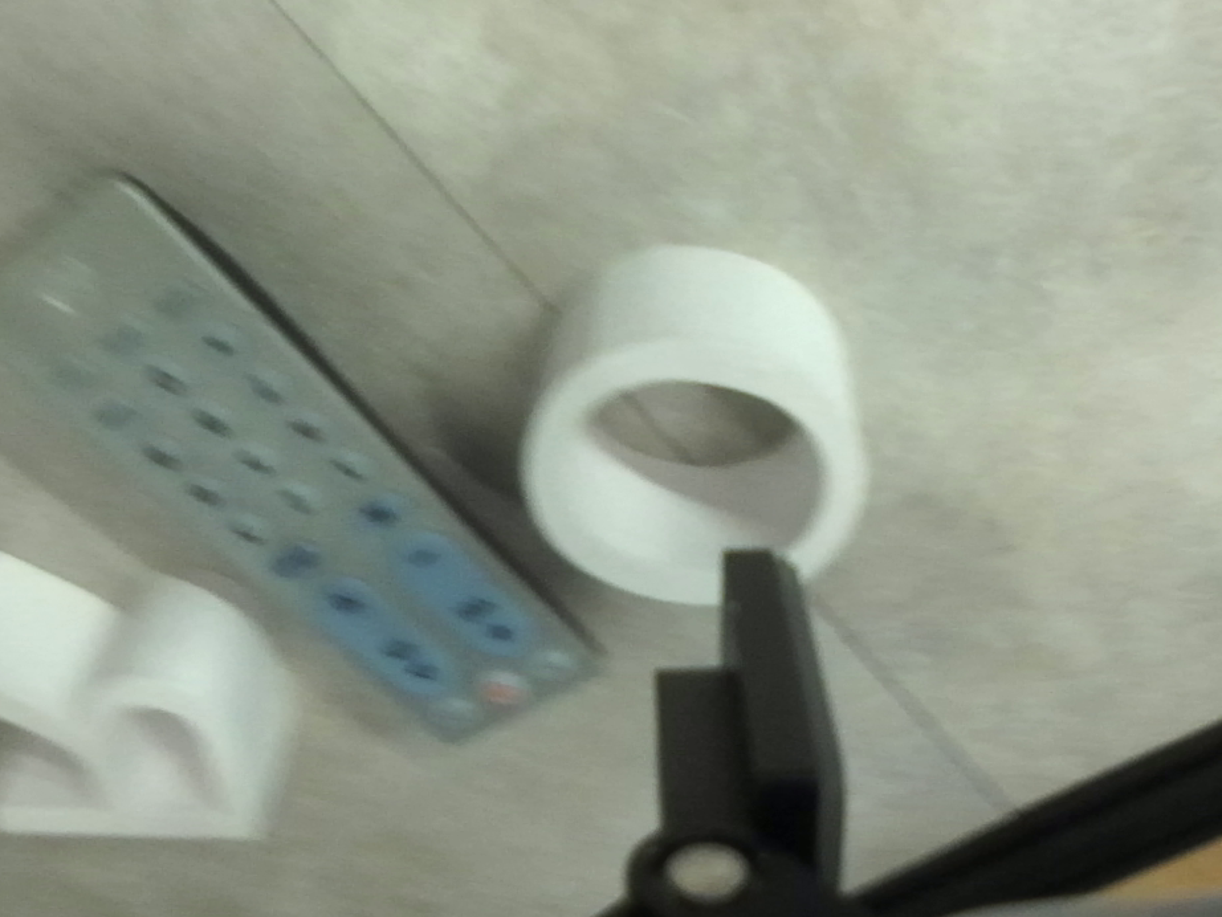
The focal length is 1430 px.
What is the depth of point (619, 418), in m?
0.315
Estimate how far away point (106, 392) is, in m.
0.282
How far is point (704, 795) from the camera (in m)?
0.123
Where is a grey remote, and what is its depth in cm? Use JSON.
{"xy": [166, 358], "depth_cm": 27.7}
